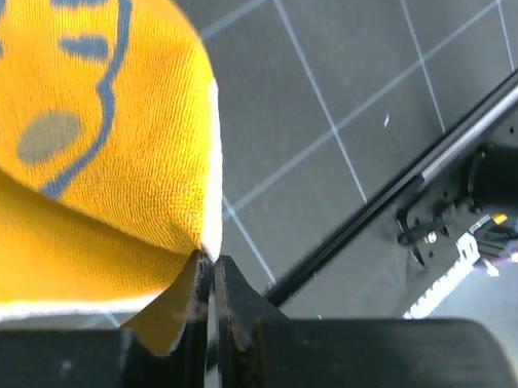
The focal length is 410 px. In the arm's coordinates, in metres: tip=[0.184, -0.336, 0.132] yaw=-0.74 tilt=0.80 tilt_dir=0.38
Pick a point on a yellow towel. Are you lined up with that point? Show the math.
Yellow towel: pixel (56, 149)
Going straight down, the gripper lands at: (135, 208)
Error right in the image ≈ -0.048 m
Error up in the image ≈ 0.039 m
Image right, in the arm's axes = (cos(yaw), sin(yaw)) = (cos(-0.74), sin(-0.74)) = (0.738, -0.674)
Image up, in the arm's axes = (-sin(yaw), cos(yaw)) = (0.674, 0.738)
Move = error right * image right + error up * image up = -0.048 * (0.738, -0.674) + 0.039 * (0.674, 0.738) = (-0.009, 0.061) m
New position = tip + move = (0.184, -0.336) + (-0.009, 0.061) = (0.175, -0.275) m
Distance to move = sqrt((-0.009)^2 + 0.061^2) = 0.062 m
Lined up (within 0.02 m)? 0.062 >= 0.02, so no
